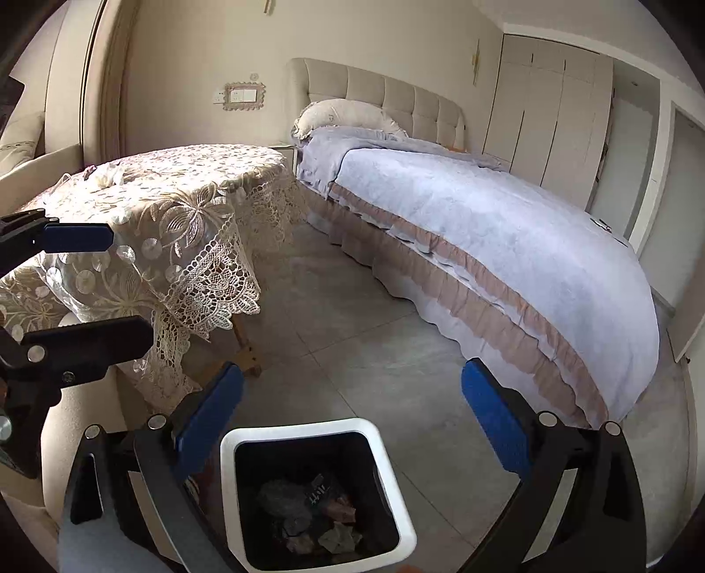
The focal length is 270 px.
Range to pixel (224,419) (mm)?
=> 85 mm
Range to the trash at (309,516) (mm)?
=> 361 mm
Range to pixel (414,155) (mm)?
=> 1158 mm
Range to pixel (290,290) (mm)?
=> 1024 mm
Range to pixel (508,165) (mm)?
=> 2614 mm
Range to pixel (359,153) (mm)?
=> 1060 mm
